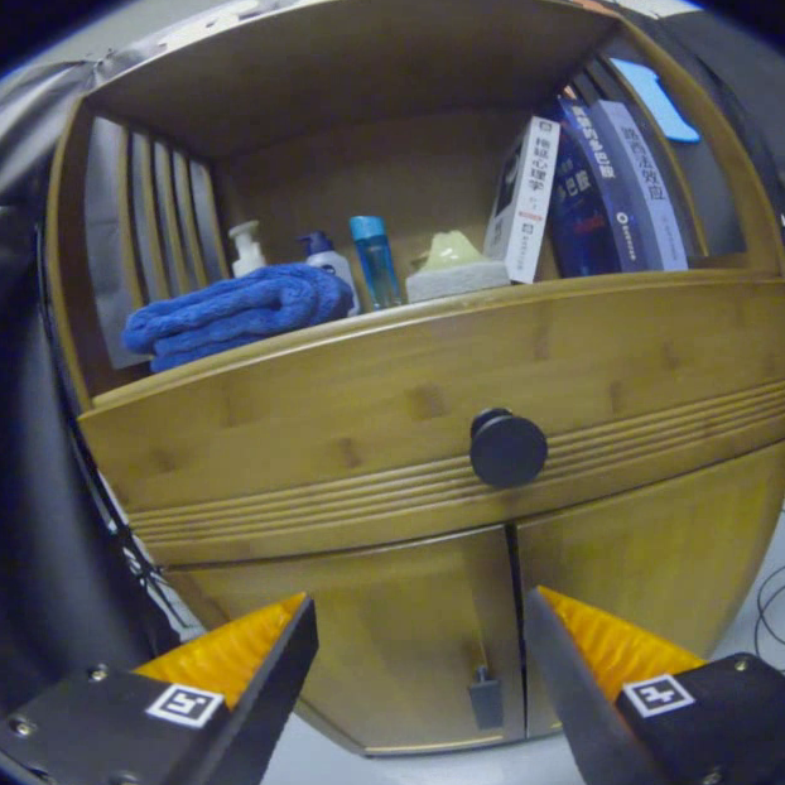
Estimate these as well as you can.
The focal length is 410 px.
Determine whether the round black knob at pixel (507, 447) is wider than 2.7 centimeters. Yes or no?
yes
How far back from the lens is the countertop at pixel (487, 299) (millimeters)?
That's 207 millimeters.
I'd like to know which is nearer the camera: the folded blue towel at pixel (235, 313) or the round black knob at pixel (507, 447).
Closer: the round black knob
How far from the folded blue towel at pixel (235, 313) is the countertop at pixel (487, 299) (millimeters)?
Straight line: 176 millimeters.
